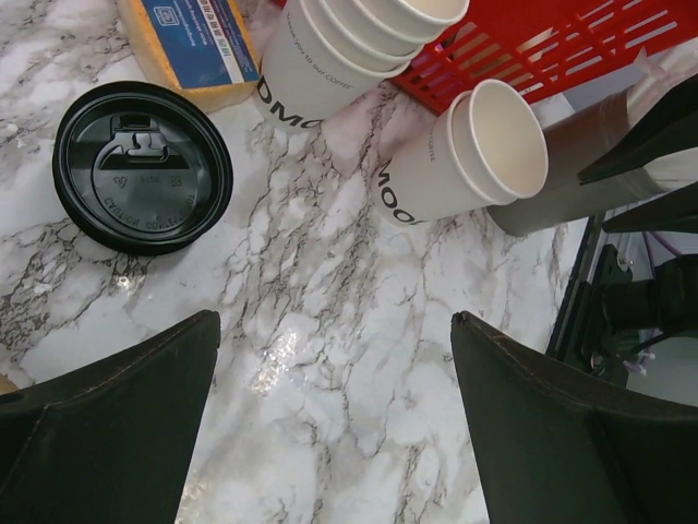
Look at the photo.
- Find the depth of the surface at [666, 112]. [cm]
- 25.4 centimeters.
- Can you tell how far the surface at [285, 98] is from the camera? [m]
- 0.308 meters.
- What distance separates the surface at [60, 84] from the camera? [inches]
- 10.4 inches.
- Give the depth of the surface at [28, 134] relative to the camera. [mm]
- 249 millimeters.
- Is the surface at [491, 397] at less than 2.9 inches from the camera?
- No.
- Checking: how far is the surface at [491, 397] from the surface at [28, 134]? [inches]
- 11.4 inches.
